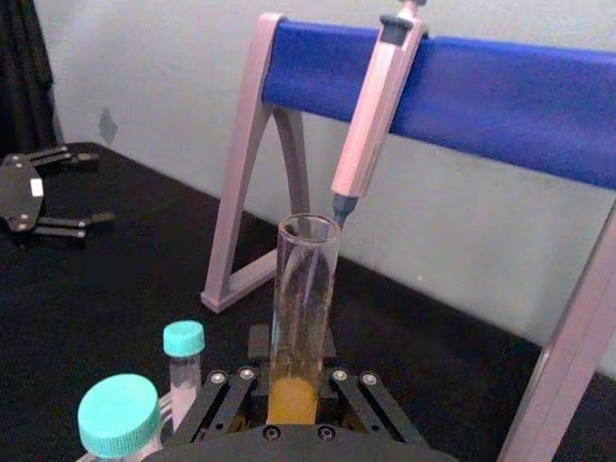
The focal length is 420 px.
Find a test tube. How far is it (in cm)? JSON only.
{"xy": [300, 279], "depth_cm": 11.3}
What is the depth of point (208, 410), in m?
0.121
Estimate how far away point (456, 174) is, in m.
0.402
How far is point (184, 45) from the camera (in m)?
0.592
